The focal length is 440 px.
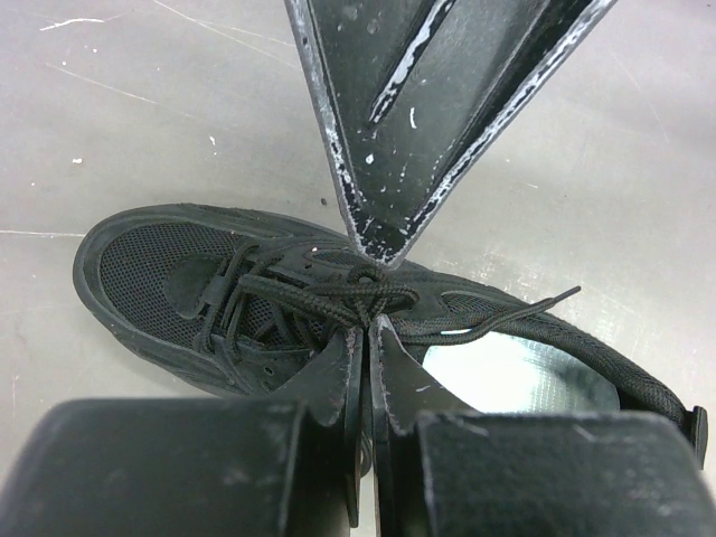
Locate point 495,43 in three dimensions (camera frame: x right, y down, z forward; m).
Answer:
(0.026, -0.044, 0.085)

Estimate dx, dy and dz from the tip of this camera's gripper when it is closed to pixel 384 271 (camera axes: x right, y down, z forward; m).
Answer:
(0.007, -0.018, 0.027)

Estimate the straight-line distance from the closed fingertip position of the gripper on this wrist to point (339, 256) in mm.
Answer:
49

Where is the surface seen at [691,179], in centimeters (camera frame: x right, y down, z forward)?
(22.3, -6.1, 29.4)

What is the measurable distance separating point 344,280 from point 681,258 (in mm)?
242

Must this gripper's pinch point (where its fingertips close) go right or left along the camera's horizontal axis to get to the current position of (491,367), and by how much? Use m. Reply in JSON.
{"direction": "right", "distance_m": 0.058}

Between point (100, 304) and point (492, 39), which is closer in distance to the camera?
point (492, 39)

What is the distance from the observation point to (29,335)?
0.816ft

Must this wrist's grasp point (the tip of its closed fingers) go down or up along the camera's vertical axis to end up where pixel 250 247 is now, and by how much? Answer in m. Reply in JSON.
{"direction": "up", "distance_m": 0.028}

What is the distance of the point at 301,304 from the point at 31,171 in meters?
0.232

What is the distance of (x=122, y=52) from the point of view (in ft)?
0.966

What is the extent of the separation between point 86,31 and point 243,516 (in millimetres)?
370

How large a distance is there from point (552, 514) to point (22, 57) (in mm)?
388

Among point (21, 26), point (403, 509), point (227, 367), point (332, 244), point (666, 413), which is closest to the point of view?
point (403, 509)

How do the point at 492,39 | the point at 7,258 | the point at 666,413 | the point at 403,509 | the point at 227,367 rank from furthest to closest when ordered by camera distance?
the point at 7,258, the point at 227,367, the point at 666,413, the point at 492,39, the point at 403,509

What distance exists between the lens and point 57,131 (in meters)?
0.279

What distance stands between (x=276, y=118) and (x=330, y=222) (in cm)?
8.1

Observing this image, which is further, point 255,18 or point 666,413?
point 255,18

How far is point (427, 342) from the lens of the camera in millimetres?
152

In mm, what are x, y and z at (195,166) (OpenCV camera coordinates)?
(-108, -66, 278)

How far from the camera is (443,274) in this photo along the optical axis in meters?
0.189

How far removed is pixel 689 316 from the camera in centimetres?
27.2

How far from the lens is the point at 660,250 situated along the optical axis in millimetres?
281

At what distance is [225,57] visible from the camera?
29.7 centimetres

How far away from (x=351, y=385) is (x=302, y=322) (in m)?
0.080

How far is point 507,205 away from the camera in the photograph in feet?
0.926

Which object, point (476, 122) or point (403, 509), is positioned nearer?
point (403, 509)
